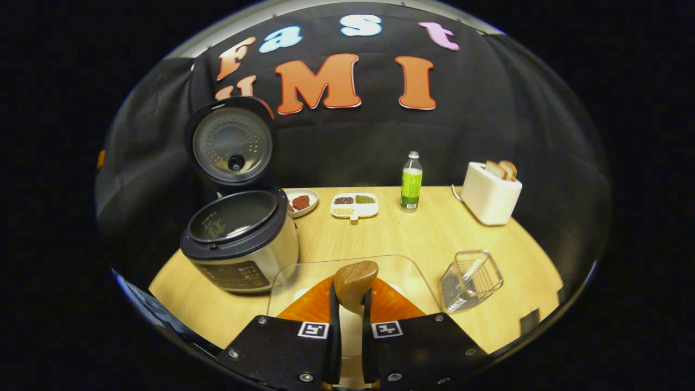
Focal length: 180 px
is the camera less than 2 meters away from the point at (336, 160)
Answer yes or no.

yes

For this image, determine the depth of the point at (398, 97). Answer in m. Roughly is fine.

around 0.56 meters

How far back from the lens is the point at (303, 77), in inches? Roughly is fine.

around 21 inches

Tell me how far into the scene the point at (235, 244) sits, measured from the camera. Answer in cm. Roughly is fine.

around 21 centimeters

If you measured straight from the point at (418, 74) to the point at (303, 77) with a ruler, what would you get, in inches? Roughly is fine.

around 19 inches

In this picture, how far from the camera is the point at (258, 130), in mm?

around 295 millimeters

